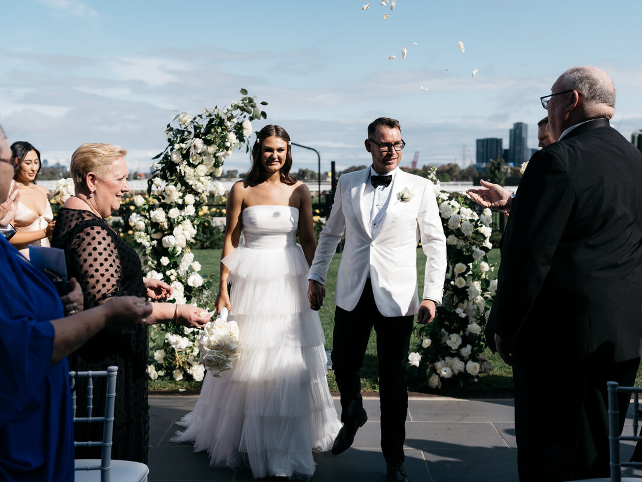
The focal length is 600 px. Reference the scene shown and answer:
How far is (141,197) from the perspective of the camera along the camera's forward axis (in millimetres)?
5555

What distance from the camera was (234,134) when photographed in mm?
5437

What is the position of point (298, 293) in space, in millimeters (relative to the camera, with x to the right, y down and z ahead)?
(-155, 362, 4181)

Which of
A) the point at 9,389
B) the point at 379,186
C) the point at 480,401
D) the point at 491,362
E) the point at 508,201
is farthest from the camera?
the point at 491,362

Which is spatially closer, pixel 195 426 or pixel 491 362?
pixel 195 426

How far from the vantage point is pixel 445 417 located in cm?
494

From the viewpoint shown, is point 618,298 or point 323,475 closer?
point 618,298

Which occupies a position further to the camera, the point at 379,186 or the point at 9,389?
the point at 379,186

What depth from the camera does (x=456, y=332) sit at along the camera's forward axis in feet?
18.6

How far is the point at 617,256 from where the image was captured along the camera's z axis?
8.20 ft

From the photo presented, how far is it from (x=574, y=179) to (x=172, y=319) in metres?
1.83

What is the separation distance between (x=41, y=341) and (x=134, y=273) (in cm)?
111

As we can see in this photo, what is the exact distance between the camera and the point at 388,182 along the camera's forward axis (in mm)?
3973

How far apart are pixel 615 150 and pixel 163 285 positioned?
2202 millimetres

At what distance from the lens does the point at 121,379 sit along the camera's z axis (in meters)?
2.63

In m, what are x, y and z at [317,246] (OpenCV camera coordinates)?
(-0.02, 0.04, 4.12)

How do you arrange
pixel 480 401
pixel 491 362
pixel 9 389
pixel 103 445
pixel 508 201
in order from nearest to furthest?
pixel 9 389 → pixel 103 445 → pixel 508 201 → pixel 480 401 → pixel 491 362

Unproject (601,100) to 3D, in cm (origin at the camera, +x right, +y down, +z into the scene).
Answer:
(120, -60, 260)

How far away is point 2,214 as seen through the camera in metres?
4.10

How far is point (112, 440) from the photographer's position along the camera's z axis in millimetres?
2519

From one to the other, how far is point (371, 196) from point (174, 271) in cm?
249

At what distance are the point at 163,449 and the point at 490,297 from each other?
10.5 feet

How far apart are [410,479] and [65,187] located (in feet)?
14.5
